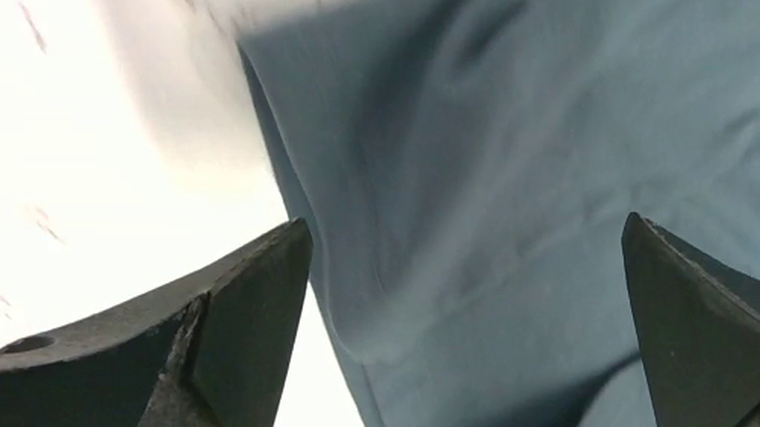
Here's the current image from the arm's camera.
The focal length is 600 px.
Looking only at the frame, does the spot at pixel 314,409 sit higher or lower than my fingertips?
Lower.
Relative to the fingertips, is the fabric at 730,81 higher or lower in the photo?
Higher.
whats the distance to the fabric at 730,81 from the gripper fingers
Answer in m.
Approximately 0.137 meters.
